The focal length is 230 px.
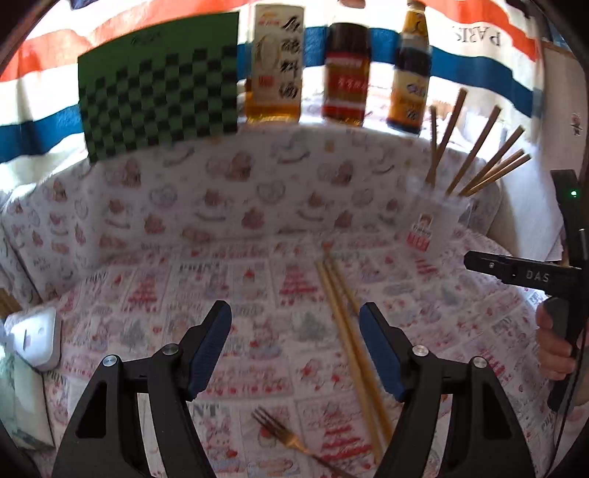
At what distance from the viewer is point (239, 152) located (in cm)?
23.0

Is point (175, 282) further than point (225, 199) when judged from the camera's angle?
No

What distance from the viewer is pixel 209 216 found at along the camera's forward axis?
26.8cm

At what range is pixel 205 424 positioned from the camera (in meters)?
0.12

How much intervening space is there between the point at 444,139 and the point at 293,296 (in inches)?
9.02

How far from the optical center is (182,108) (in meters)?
0.16

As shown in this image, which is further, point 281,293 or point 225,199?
point 225,199

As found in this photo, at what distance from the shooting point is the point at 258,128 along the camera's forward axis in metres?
0.22

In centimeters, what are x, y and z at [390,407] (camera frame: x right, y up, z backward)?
(7.6, -12.7, -13.2)

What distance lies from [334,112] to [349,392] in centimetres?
31.4

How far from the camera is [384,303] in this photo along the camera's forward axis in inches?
8.66

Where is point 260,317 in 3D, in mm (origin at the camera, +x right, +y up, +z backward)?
(-31, -68, -204)

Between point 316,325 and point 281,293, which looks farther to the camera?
point 281,293

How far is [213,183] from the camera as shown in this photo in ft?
0.80

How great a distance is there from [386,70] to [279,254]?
0.32 metres

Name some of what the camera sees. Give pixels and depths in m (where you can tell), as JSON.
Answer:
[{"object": "clear cup", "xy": [438, 224]}, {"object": "bottles", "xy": [346, 70], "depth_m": 0.216}, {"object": "loose chopsticks", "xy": [346, 324], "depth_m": 0.200}, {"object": "white box", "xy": [35, 336]}, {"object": "fork", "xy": [284, 430], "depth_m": 0.120}, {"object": "patterned cloth", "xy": [221, 287], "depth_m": 0.231}]

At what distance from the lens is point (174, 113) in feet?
0.54

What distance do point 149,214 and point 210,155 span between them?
0.11 m
